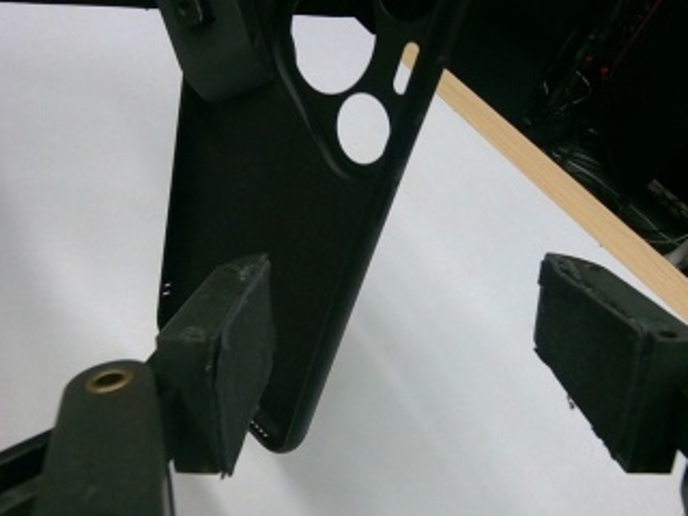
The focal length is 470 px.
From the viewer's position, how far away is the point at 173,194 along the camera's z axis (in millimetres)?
161

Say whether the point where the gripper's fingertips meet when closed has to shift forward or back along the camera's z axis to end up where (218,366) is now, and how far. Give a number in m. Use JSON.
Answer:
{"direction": "back", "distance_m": 0.044}

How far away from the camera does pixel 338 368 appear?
24.8cm

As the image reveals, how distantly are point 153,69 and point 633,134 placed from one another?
5.607 feet

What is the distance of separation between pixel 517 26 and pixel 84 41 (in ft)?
4.606

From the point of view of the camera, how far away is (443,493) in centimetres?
21.7

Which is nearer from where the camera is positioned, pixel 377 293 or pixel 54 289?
pixel 54 289

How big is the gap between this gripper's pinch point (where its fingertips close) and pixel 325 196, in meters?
0.033

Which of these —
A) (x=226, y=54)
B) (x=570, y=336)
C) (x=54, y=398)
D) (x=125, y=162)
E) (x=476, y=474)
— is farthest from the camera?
(x=125, y=162)

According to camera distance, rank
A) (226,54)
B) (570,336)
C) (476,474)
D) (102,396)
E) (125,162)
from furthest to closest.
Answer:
1. (125,162)
2. (476,474)
3. (226,54)
4. (570,336)
5. (102,396)

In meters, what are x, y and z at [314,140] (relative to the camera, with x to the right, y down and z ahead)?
(-0.007, -0.031, 0.124)

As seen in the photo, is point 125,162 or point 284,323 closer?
point 284,323

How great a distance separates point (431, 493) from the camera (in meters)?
0.216

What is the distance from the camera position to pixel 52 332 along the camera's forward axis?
225mm

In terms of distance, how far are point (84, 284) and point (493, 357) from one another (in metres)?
0.230

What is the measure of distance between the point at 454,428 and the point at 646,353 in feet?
0.627

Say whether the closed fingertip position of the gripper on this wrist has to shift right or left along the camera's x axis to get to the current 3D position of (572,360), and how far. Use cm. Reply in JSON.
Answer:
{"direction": "right", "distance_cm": 2.8}

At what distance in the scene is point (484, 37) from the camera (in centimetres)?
148.5

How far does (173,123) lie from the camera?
1.145 ft

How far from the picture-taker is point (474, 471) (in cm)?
22.7

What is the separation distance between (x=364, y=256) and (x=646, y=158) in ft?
5.742

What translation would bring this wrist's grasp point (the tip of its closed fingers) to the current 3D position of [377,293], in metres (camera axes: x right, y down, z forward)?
(0.007, 0.016, 0.177)

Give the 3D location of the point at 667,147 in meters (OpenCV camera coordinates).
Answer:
(1.031, -0.353, 1.426)

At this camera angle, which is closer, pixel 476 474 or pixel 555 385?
pixel 476 474

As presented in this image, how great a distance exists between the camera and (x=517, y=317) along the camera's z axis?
0.305 m

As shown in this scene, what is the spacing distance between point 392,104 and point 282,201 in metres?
0.045

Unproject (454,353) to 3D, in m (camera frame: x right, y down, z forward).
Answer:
(0.066, 0.056, 0.272)
